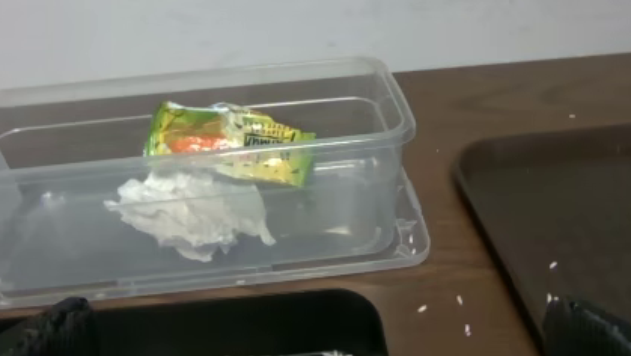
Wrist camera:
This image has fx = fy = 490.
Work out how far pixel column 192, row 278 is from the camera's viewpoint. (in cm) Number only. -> 33.5
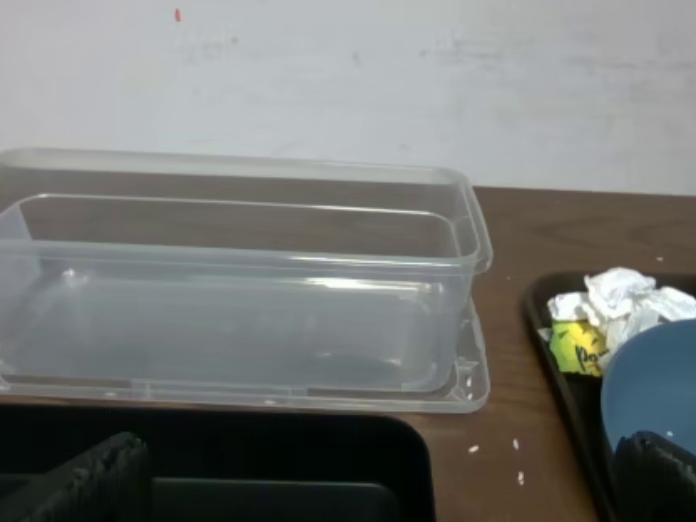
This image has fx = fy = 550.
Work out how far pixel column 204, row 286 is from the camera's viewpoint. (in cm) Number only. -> 28.5
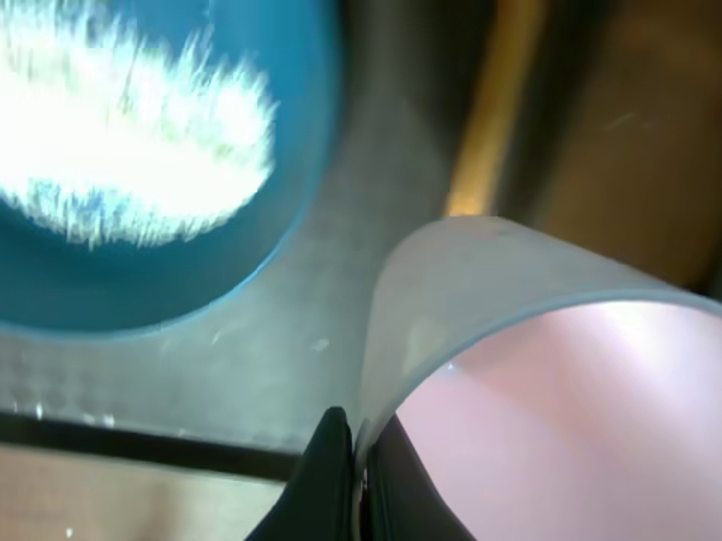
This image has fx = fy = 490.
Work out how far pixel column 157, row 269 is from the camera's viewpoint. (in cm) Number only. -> 22.7
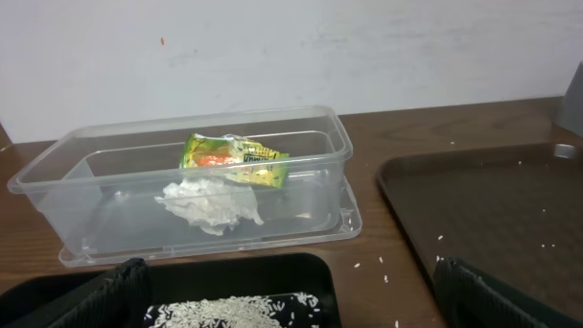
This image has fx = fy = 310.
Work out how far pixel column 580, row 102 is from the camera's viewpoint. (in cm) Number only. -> 47.6
